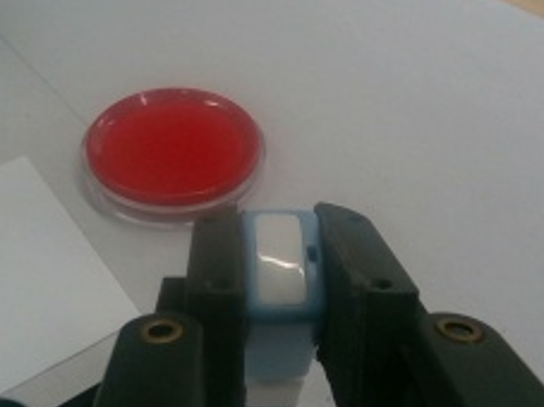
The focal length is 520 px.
depth reading for the red filling at 171,152 (cm) ... 22
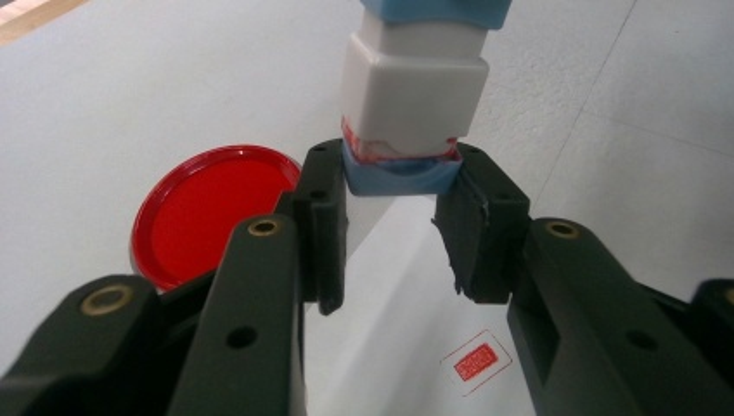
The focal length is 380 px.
depth reading for pixel 97,234 (cm) ... 18
